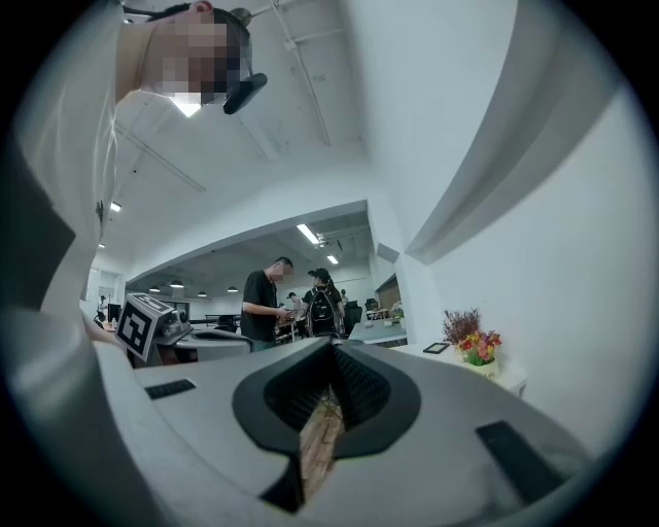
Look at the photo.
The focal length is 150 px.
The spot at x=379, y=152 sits 1.147 m from the camera.
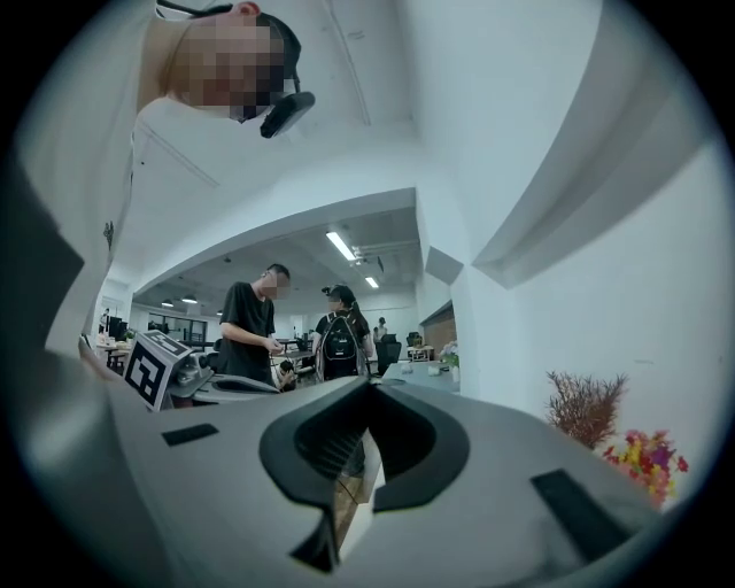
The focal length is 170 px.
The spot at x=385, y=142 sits 1.218 m from the camera.
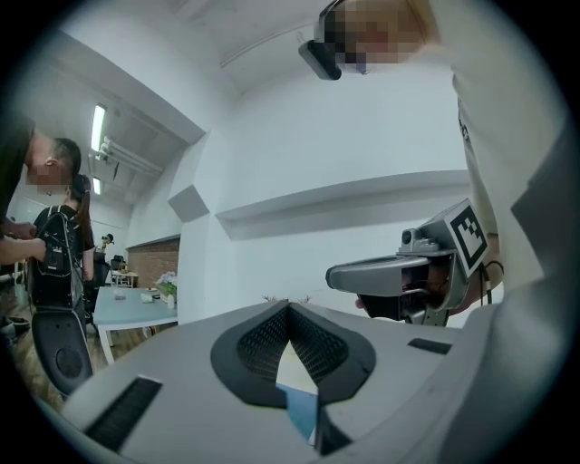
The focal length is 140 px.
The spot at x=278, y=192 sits 0.625 m from the camera.
